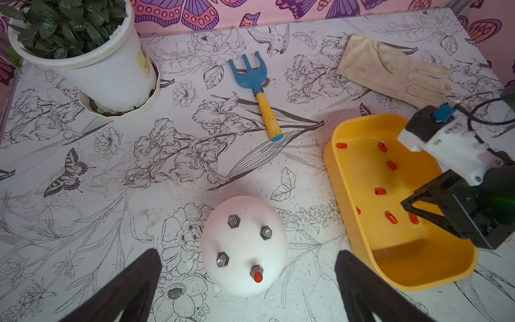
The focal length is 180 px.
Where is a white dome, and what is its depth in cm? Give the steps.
Location: (247, 242)
Edges: (211, 213), (276, 278)
Size in the image = √((276 − 211)² + (278 − 213)²) = 92 px
Actual size ≈ 10.7 cm
Distance from the camera = focal length × actual size / size in the image = 180 × 10.7 / 92 = 20.9 cm
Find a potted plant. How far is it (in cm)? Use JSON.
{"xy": [106, 70], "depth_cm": 27.7}
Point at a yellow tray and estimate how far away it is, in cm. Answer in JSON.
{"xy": [418, 259], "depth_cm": 29.4}
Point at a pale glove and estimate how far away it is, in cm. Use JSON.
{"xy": [389, 72], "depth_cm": 42.7}
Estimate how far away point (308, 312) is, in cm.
28.2
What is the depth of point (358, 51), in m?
0.442
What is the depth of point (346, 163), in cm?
35.6
